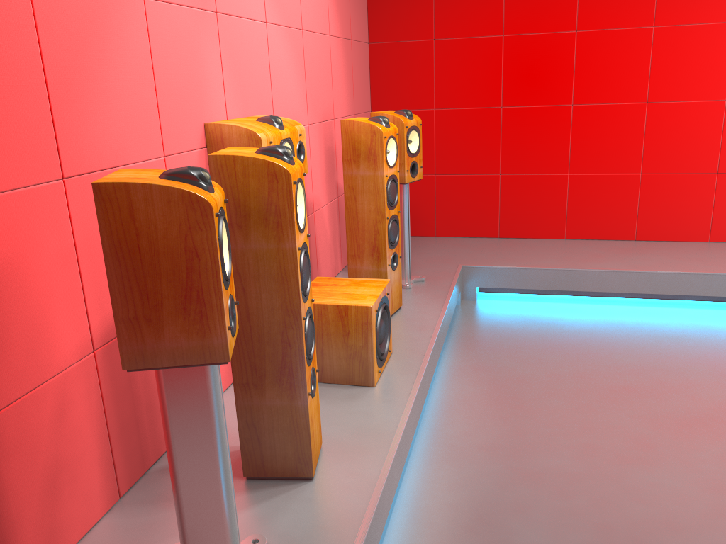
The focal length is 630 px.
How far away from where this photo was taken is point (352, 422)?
92.5 inches

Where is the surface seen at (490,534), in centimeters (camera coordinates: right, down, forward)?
(43, 88, 210)

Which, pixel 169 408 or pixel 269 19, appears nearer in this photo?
pixel 169 408

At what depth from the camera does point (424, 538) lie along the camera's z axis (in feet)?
6.88

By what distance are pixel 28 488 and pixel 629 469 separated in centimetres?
206

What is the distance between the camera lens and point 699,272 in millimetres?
3902

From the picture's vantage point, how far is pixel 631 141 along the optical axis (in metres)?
4.51

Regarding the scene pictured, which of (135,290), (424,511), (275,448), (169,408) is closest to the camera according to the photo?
(135,290)

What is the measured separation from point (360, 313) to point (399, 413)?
1.38 feet

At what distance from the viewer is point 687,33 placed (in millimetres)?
4237

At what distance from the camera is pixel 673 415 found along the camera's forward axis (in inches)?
109

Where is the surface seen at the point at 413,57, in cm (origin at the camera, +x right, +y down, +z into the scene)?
(38, -161, 472)

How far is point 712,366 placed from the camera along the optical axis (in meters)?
3.22

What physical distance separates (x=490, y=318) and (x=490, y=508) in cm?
188

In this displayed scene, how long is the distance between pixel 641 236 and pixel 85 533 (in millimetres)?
4194

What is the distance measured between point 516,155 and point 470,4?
1134mm

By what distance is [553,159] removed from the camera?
468 centimetres

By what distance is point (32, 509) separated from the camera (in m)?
1.61

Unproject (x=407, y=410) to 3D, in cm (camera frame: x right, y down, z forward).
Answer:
(17, 53, 241)

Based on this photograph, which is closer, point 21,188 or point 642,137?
point 21,188

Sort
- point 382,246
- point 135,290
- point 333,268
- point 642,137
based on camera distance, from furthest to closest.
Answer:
point 642,137 → point 333,268 → point 382,246 → point 135,290

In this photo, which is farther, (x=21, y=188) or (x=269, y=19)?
(x=269, y=19)

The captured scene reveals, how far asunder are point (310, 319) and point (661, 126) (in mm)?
3547
